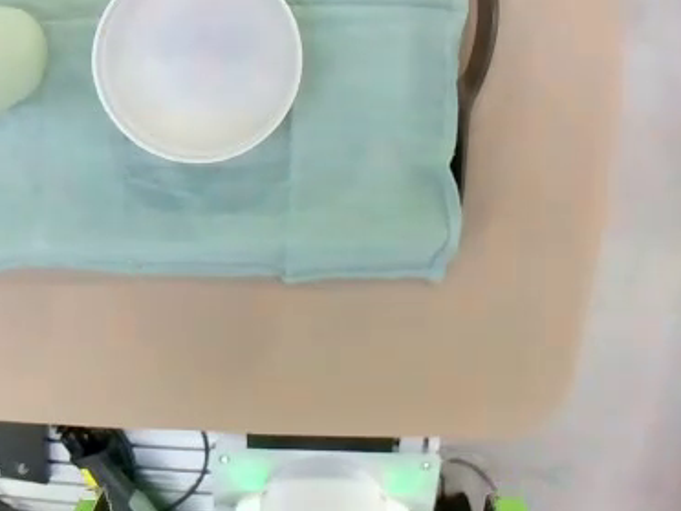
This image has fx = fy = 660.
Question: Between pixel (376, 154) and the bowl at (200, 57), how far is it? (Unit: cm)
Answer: ~12.3 cm

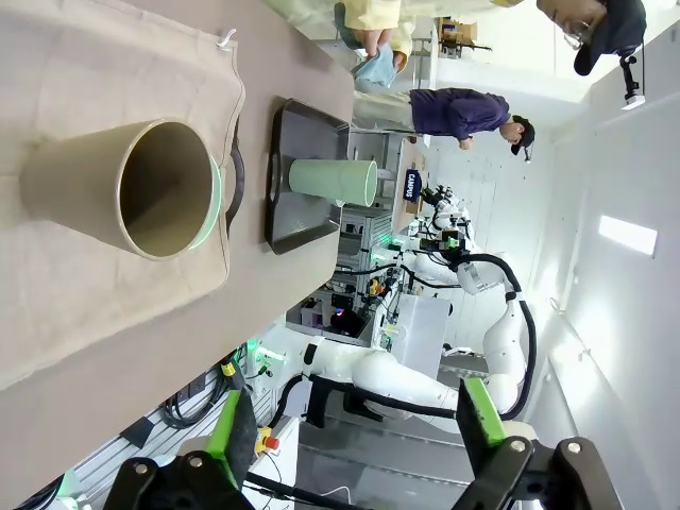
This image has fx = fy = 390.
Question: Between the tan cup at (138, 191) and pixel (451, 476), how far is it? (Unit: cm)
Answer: ~423.2 cm

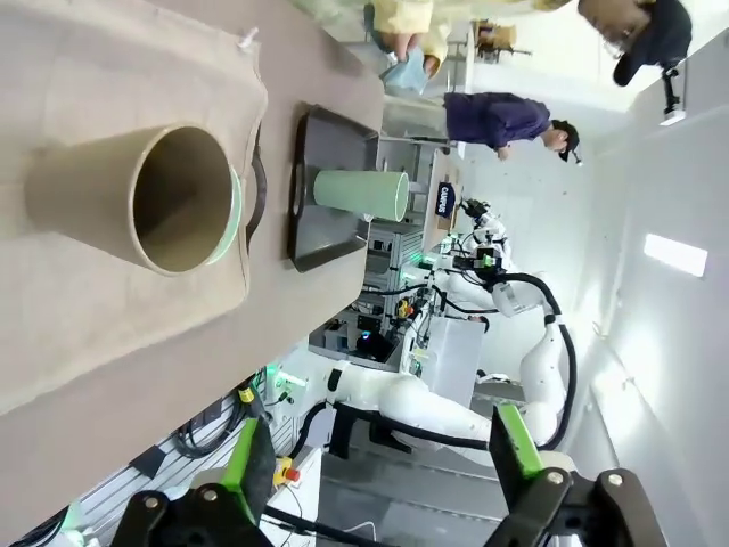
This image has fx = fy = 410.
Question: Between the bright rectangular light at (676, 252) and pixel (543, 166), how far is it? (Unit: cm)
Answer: ~242.8 cm

